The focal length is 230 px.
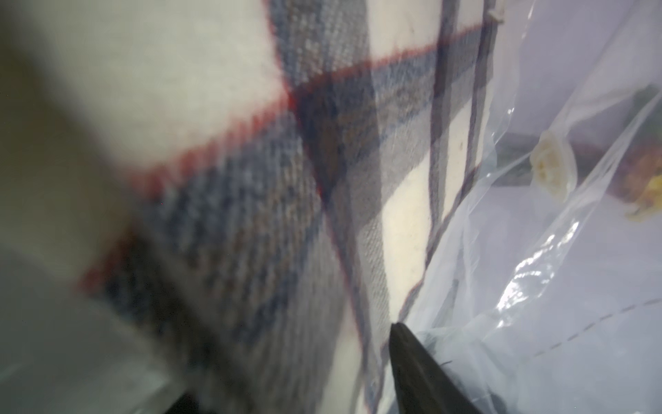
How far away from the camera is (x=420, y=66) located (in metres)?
0.098

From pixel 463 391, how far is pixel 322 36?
45.2 centimetres

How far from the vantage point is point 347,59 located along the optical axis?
6.1cm

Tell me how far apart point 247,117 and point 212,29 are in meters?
0.014

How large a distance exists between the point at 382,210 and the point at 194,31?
3.36 inches

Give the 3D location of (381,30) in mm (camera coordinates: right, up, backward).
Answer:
(17, 50, -71)

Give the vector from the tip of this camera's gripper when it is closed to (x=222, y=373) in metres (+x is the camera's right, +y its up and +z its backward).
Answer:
(-0.026, 0.011, 0.038)

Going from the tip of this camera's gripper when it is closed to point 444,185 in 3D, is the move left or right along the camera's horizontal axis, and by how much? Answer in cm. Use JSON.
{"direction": "right", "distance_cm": 9.2}

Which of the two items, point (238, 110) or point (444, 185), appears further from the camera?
point (444, 185)

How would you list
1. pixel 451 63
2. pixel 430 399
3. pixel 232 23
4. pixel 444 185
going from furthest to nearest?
pixel 444 185 → pixel 451 63 → pixel 430 399 → pixel 232 23

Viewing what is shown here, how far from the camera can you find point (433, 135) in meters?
0.132

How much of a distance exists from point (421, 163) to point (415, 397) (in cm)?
9.8

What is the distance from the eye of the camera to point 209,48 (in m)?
0.041

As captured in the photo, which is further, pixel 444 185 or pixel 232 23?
pixel 444 185

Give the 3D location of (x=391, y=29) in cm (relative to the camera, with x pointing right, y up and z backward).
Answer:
(2.1, 5.3, -7.5)

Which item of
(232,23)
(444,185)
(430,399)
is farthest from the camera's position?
(444,185)

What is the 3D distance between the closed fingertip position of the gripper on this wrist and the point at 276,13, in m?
0.099

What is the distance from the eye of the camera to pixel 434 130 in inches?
5.18

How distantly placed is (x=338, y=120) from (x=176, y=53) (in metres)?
0.037

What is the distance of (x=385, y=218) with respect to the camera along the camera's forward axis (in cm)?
10.9

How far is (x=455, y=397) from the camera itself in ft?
0.201

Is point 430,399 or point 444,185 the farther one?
point 444,185

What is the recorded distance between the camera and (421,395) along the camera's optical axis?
2.79 inches

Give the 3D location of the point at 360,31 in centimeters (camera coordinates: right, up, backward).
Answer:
(0.9, 4.4, -6.3)

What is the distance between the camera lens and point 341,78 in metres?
0.060

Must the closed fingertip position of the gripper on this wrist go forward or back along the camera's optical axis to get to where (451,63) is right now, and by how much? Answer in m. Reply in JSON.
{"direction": "forward", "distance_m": 0.036}
